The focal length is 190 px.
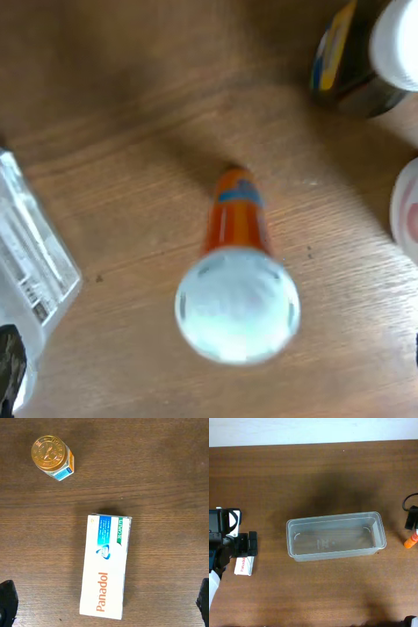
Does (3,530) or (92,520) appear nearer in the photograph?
(92,520)

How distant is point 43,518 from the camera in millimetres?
261

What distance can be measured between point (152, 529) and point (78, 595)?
0.133m

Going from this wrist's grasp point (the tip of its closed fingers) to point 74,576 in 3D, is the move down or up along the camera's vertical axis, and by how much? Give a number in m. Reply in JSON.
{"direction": "down", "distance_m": 0.039}

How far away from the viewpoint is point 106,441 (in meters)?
0.260

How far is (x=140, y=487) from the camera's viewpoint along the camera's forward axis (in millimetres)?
253

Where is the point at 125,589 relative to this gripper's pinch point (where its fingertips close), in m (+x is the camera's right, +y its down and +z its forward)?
(0.026, 0.055, 0.154)

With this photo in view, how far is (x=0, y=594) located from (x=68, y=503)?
0.609 feet

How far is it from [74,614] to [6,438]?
26.3 cm

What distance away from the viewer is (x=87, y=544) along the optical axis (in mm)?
224

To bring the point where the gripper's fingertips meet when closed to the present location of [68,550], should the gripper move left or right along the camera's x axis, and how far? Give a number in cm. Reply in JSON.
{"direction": "left", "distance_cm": 5.0}

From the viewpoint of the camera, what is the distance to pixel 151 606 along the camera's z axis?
0.245 m

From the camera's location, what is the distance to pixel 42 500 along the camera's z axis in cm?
26.2

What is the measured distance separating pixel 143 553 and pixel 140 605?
0.228ft

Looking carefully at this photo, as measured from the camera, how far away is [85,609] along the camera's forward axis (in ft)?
0.728

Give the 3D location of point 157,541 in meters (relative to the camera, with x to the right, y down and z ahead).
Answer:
(0.070, 0.026, 0.248)

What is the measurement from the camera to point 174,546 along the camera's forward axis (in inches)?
9.70

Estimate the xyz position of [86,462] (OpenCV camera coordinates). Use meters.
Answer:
(-0.024, -0.083, 0.260)

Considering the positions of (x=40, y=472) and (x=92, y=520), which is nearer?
(x=92, y=520)

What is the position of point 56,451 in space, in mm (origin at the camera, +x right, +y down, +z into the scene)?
(-54, -79, 210)

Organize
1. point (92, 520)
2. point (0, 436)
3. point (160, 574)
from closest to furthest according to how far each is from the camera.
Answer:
point (92, 520) < point (160, 574) < point (0, 436)

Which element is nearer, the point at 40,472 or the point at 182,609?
the point at 182,609

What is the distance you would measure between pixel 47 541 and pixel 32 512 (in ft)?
0.153

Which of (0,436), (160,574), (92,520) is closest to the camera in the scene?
(92,520)

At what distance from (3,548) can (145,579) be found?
198 millimetres

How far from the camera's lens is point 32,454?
0.696ft

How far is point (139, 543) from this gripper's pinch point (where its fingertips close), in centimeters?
16.1
